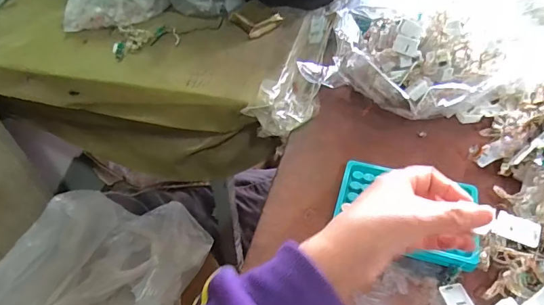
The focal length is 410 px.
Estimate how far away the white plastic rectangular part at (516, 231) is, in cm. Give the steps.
Endpoints: (493, 220), (540, 238)
Real size ≈ 3.7 cm
Size in pixels = √((540 − 493)² + (238 − 220)²) = 50 px
Depth = focal length × real size / size in pixels = 410 × 3.7 / 50 = 30.3 cm
